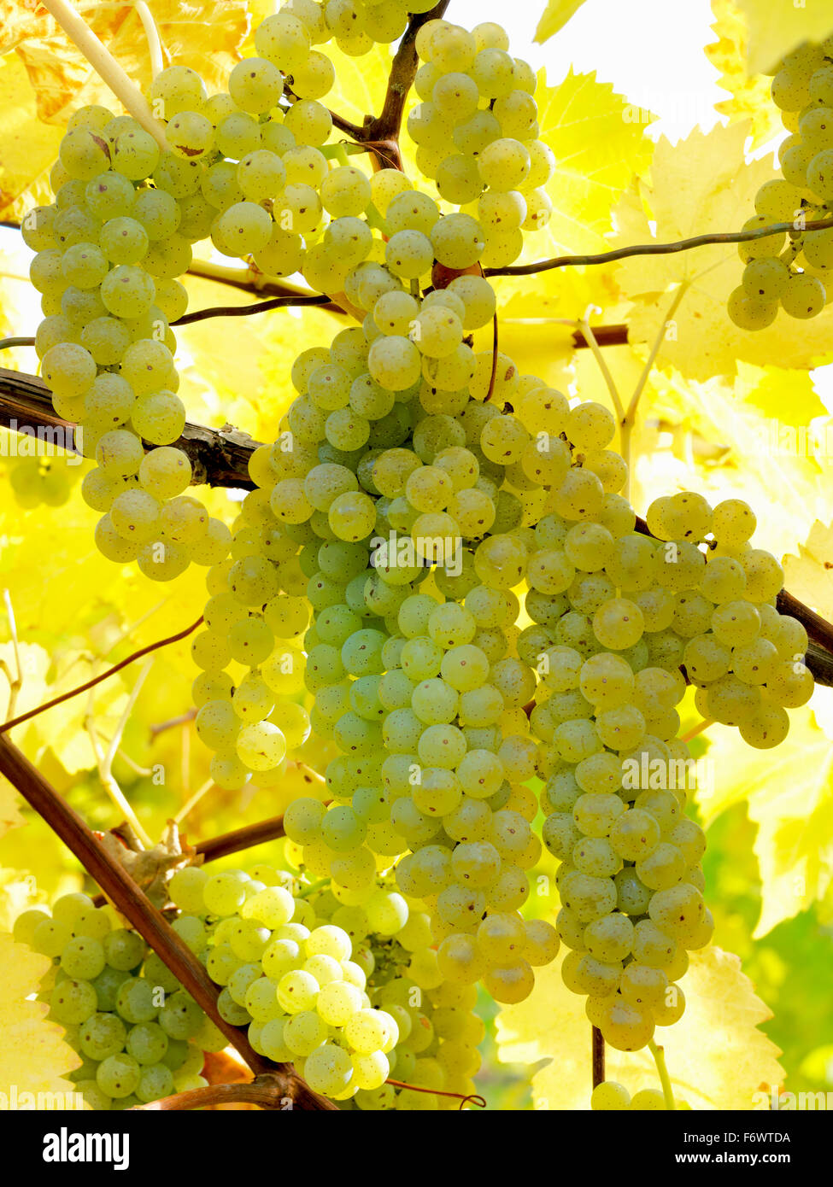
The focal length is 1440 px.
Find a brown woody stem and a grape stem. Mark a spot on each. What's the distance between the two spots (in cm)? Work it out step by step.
Brown woody stem: pixel (242, 839), depth ≈ 52.3 cm
Grape stem: pixel (641, 385), depth ≈ 45.9 cm
Offset across the image ≈ 20.5 cm
Depth offset = 52.3 − 45.9 = 6.4 cm
Total distance = √(offset across the image² + depth offset²) = √(20.5² + 6.4²) = 21.5 cm
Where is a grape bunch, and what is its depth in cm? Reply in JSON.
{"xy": [637, 733], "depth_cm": 36.7}
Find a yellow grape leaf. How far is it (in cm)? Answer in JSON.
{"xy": [683, 1043], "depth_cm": 49.9}
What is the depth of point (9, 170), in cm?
52.5
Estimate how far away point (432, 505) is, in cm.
36.8
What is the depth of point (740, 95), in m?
0.507
